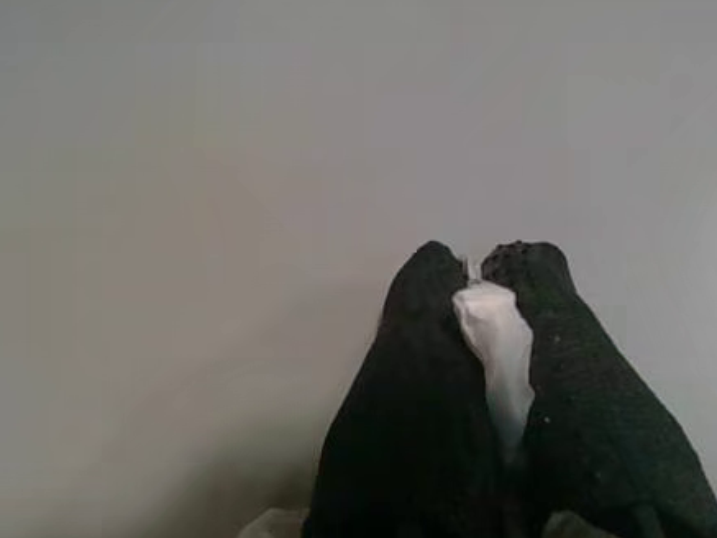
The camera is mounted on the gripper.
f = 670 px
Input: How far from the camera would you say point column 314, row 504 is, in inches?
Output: It's 2.5 in away.
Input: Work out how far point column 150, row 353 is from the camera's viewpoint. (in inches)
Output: Its depth is about 4.6 in.
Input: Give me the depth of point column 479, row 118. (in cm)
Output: Somewhere near 13.5 cm.
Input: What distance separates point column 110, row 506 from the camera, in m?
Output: The camera is 0.107 m from point column 110, row 506.
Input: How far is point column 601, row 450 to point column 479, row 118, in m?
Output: Roughly 0.088 m in a straight line.
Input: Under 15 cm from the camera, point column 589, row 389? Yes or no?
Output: yes
